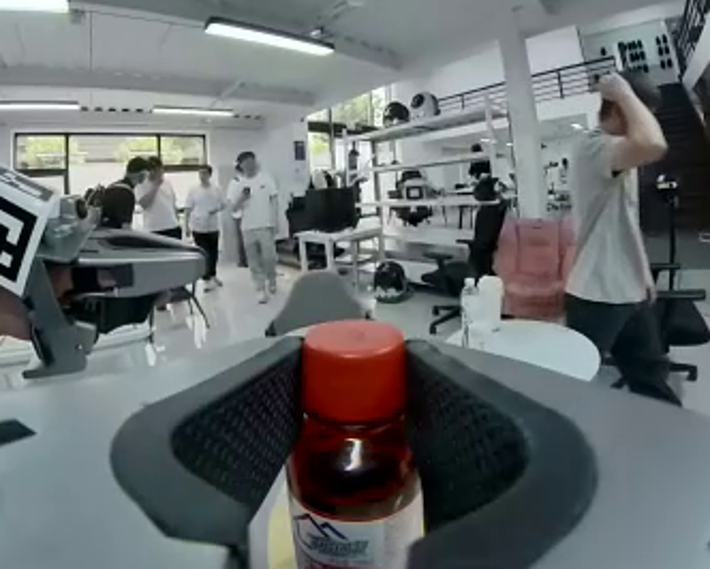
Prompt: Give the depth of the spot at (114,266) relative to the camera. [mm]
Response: 207 millimeters.

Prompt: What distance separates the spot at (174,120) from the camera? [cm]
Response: 472.6 centimeters.

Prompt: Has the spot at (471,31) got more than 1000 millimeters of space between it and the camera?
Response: Yep.

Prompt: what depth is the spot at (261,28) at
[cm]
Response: 193.7 centimeters.

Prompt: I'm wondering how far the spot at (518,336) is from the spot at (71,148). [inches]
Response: 258.3 inches.

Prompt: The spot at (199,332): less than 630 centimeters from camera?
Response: Yep.

